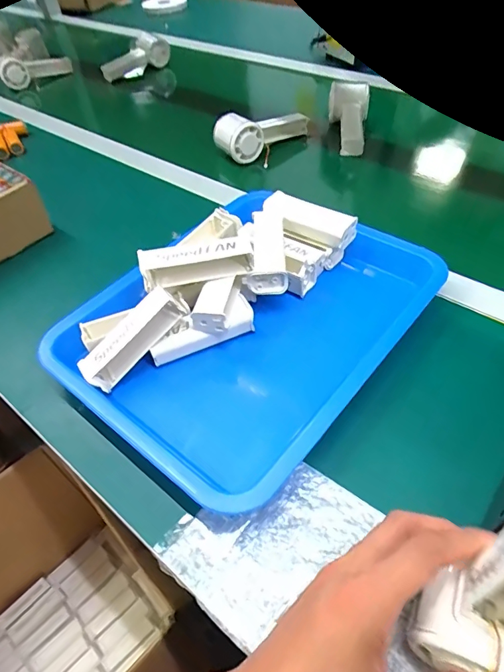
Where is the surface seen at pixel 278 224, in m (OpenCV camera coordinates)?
(0.029, -0.119, 0.476)

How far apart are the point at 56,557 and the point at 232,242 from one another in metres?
0.816

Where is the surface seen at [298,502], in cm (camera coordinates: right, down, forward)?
(3.4, 12.0, 32.3)

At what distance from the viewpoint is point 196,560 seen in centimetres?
30.3

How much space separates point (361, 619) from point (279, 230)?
1.171 ft

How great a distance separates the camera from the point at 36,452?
2.367 feet

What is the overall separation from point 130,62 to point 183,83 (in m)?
0.198

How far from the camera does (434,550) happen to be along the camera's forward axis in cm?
22.7

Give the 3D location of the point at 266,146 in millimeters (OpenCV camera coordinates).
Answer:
(23, -299, 700)

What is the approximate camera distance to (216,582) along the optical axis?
11.56 inches

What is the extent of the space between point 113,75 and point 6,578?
3.626 feet

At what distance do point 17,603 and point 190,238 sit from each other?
2.823 ft

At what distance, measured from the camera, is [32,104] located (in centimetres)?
111.2

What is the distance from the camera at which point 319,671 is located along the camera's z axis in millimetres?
211

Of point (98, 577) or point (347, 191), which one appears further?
point (347, 191)

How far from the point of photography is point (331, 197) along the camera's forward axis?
1233 mm

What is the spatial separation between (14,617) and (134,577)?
24.0 centimetres

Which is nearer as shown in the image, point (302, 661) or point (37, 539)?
point (302, 661)

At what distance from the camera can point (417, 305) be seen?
0.403 metres

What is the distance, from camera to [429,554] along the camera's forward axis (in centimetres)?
22.6

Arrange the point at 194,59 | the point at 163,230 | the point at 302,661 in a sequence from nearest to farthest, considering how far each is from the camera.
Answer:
the point at 302,661
the point at 163,230
the point at 194,59

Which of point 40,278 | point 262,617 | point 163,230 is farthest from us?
point 163,230

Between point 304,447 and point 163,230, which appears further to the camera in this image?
point 163,230
